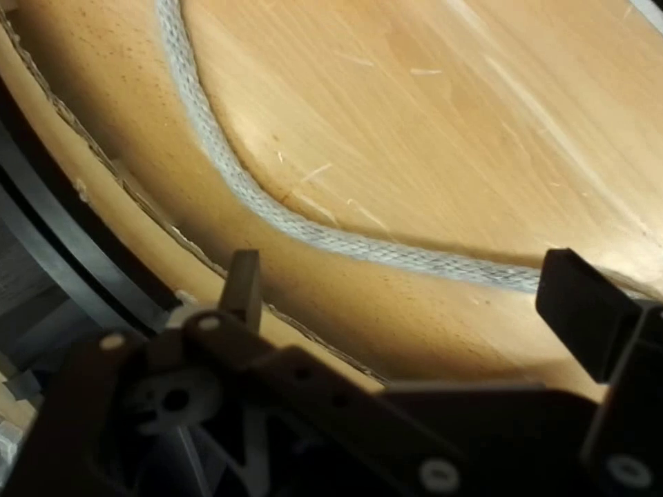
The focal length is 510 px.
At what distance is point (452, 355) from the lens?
1.314 ft

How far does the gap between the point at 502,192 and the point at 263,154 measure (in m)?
0.174

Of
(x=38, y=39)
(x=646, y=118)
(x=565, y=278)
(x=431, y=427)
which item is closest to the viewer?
(x=431, y=427)

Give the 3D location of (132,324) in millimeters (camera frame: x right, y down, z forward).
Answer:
(-150, 58, 379)

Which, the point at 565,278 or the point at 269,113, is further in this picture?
the point at 269,113

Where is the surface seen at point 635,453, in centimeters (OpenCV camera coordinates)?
(4.2, 2.8, 7.1)

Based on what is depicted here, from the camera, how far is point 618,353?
0.126 meters

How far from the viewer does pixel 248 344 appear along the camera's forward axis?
0.340ft

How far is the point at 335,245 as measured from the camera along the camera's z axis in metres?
0.393

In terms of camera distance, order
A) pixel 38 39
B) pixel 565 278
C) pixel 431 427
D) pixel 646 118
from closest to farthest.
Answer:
pixel 431 427 → pixel 565 278 → pixel 646 118 → pixel 38 39

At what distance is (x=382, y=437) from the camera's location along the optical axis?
0.072 meters

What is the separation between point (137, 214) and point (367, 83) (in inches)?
7.52

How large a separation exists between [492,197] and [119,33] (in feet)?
0.981

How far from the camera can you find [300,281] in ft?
1.373

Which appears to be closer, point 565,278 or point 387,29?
point 565,278

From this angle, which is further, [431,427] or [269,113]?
[269,113]

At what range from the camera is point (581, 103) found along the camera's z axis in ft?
1.014

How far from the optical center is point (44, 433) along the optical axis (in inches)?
3.14

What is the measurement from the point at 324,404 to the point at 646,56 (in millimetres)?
307

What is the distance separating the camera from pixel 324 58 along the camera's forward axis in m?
0.338

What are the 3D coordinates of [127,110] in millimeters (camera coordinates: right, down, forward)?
(-164, -111, 403)

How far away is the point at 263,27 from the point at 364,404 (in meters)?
0.318

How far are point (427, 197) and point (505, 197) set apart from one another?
5.1 cm
